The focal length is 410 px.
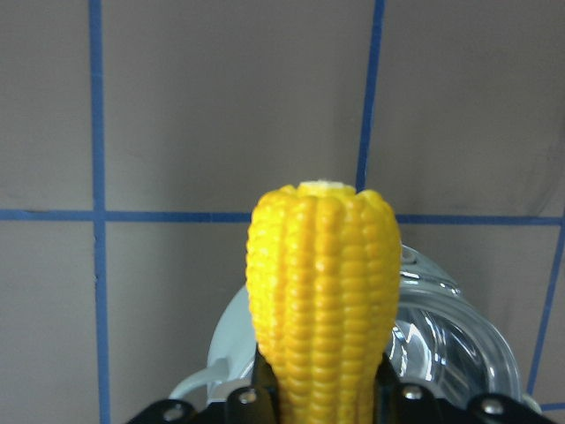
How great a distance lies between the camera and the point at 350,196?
12.2 cm

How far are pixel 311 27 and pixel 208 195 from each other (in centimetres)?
17.7

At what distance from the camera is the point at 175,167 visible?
370 mm

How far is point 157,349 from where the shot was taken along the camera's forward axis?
0.401 m

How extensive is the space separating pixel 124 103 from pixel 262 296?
0.289 meters

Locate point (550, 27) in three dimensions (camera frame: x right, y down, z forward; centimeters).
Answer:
(26.1, -18.2, 40.1)

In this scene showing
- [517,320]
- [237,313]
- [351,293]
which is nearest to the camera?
[351,293]

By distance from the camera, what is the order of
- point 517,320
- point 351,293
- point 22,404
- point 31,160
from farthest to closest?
point 517,320, point 22,404, point 31,160, point 351,293

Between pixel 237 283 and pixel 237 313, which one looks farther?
pixel 237 283

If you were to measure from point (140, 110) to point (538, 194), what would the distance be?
0.410 metres

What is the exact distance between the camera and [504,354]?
1.006ft

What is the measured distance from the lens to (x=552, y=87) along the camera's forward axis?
0.414 m

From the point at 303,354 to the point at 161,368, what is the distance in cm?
33.5

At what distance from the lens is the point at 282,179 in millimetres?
388

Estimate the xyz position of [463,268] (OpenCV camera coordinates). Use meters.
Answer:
(0.191, 0.062, 0.439)

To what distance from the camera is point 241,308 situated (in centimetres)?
31.6

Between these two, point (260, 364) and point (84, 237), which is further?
point (84, 237)

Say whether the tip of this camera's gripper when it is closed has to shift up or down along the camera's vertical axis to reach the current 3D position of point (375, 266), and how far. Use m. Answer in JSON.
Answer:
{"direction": "up", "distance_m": 0.043}

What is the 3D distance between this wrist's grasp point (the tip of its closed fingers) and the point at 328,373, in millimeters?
43

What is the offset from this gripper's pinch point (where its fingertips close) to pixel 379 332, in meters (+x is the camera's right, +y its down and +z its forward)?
(0.016, -0.022, -0.039)

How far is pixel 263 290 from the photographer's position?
0.124 metres

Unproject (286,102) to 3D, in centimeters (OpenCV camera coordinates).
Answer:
(0.0, -9.9, 37.5)

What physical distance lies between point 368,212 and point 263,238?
0.032 meters

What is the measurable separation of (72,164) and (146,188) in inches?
2.52

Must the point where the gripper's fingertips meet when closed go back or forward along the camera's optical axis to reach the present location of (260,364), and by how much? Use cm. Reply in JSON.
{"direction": "back", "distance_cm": 2.7}

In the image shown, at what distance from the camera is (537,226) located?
44.4cm

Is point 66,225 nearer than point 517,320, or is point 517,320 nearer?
point 66,225
